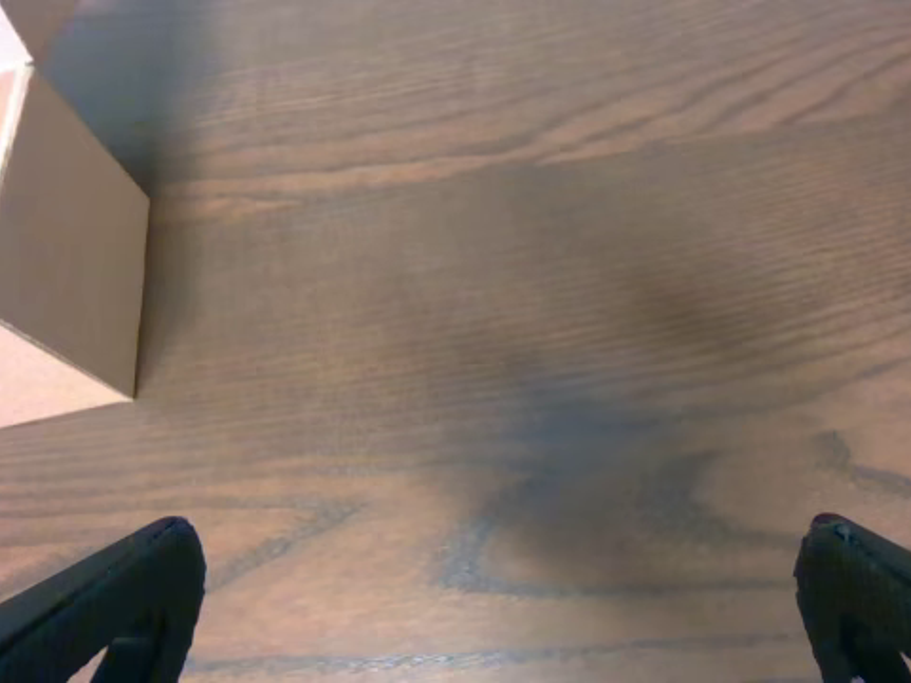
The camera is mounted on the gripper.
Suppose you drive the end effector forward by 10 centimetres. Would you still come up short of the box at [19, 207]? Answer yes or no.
Yes.
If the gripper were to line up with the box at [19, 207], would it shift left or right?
Left.
